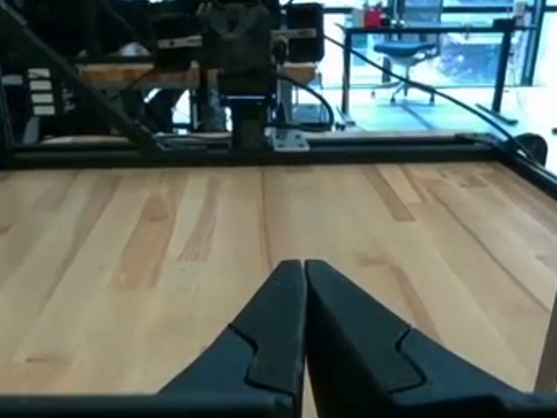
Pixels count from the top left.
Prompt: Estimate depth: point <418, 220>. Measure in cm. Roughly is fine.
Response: 58cm

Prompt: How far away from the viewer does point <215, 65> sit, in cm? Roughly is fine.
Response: 55cm

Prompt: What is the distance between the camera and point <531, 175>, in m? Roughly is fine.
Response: 0.69m

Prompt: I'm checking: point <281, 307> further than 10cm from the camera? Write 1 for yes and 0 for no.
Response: 0

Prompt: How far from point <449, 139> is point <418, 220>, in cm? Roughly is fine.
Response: 28cm

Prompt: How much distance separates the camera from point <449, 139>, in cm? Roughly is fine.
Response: 81cm

